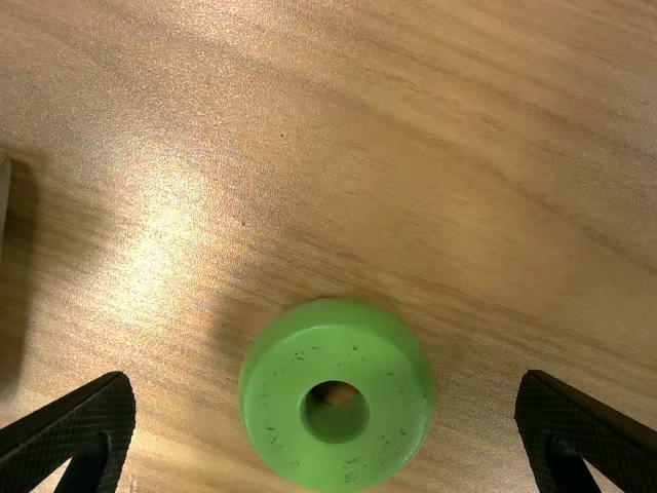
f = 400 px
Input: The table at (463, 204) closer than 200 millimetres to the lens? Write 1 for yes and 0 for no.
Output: 1
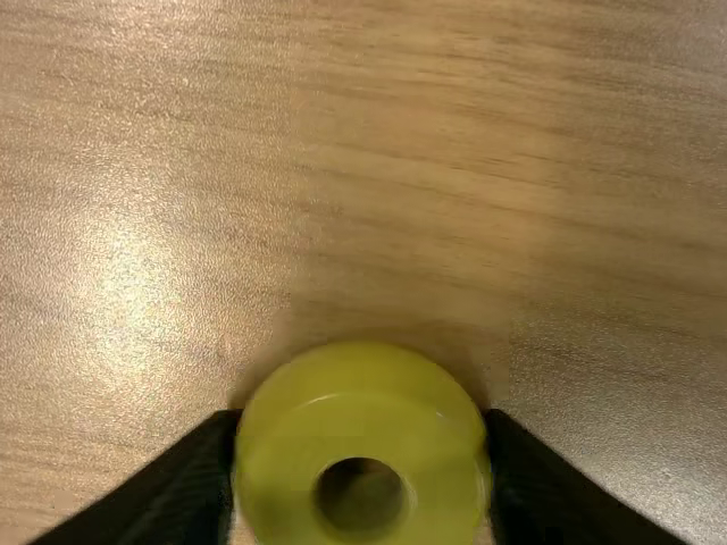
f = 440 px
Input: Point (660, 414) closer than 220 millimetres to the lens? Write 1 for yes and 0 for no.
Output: 1
